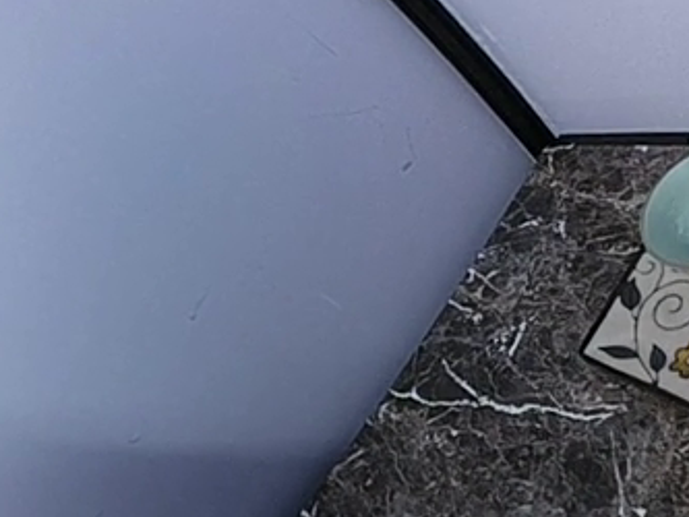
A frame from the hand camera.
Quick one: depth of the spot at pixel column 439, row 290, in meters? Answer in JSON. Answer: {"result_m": 0.839}
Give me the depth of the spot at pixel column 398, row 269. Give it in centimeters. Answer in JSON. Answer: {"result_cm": 81.1}
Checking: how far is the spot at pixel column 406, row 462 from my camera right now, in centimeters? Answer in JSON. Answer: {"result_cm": 66.3}
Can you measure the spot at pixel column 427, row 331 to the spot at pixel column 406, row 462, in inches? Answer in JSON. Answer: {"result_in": 8.3}
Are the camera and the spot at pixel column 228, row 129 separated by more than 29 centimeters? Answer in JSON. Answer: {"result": true}
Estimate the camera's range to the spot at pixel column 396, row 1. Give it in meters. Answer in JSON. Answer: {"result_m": 0.772}
